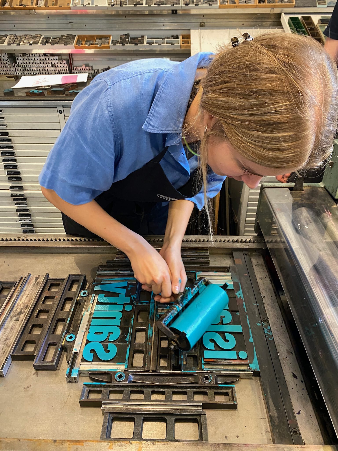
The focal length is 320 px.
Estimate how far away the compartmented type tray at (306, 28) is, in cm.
246.3
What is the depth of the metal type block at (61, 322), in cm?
107.2
